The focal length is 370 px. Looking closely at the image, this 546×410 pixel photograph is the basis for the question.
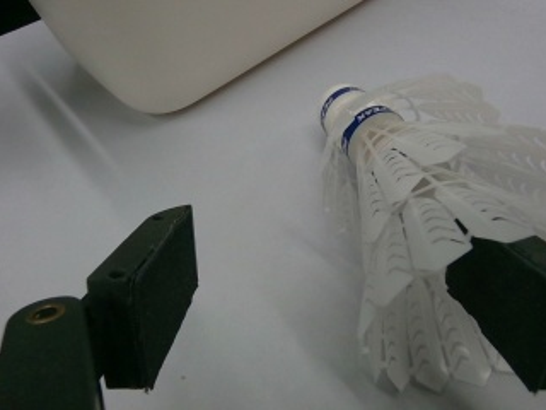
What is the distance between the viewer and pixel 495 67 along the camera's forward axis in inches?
7.55

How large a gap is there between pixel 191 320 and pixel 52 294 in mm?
66

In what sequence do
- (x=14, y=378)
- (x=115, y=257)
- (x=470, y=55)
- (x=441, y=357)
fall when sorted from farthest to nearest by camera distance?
(x=470, y=55), (x=441, y=357), (x=115, y=257), (x=14, y=378)

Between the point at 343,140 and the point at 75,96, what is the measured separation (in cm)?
21.9

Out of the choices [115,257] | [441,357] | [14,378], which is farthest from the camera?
[441,357]

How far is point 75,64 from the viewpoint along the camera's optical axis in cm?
30.0

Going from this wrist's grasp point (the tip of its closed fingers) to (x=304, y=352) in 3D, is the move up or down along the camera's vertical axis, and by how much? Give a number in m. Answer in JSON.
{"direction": "down", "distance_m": 0.042}

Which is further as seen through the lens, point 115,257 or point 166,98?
point 166,98

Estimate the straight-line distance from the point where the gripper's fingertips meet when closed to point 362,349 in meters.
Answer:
0.04

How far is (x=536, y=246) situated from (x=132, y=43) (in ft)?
0.61

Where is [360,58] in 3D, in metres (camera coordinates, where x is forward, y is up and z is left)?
(0.223, 0.089, -0.054)

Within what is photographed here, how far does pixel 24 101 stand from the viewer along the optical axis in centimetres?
27.6

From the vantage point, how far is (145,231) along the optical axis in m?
0.08

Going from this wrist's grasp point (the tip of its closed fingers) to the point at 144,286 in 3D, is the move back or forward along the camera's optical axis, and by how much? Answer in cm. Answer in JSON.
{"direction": "back", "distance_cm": 4.3}

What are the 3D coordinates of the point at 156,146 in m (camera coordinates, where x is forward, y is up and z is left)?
(0.209, 0.033, 0.065)

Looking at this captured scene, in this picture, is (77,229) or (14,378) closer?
(14,378)

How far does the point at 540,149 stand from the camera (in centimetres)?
14.8

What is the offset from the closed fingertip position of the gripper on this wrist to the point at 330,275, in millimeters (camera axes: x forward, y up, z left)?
(24, -20, -7)

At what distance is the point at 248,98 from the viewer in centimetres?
22.0

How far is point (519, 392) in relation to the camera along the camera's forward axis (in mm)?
100

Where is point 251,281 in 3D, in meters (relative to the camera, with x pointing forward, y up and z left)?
(0.142, -0.029, 0.008)

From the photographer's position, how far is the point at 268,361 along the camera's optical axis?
0.12 metres

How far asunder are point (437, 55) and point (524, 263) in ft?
0.59

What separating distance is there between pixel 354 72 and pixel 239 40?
69 millimetres

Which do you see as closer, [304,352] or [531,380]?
[531,380]

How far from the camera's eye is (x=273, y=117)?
0.670 ft

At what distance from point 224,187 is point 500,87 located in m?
0.15
